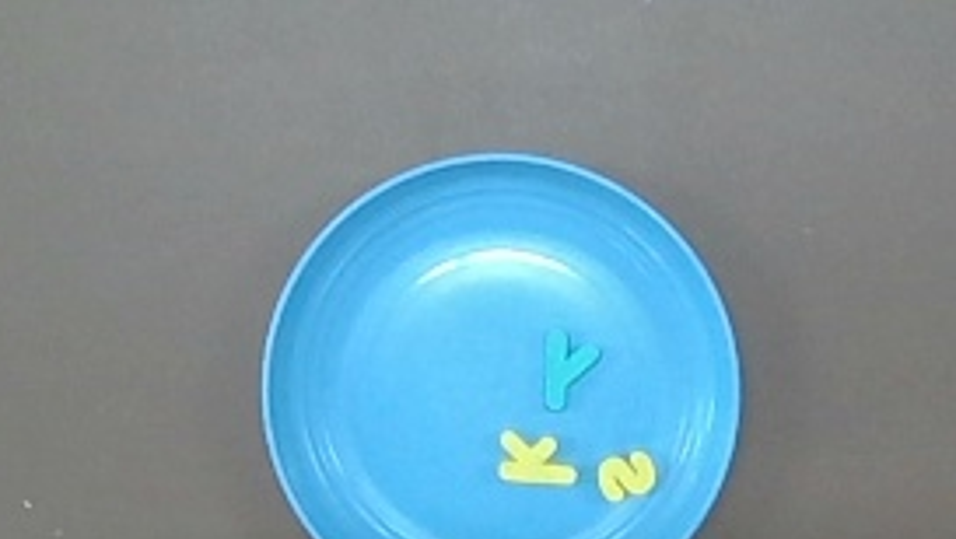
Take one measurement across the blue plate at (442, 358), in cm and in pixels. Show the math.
Physical size ≈ 19.8 cm
Opposite edges: (260, 392), (740, 392)
Size in the image = 740 − 260 = 480 px
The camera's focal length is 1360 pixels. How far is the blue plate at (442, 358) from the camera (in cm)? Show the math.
Distance from the camera = focal length × physical size ÷ size in the image = 1360 × 19.8 ÷ 480 = 56.1 cm
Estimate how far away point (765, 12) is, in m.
0.560
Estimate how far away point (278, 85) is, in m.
0.566
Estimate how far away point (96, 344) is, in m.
0.584
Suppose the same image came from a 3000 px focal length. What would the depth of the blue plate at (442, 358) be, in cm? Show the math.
Distance from the camera = focal length × physical size ÷ size in the image = 3000 × 19.8 ÷ 480 = 123.8 cm
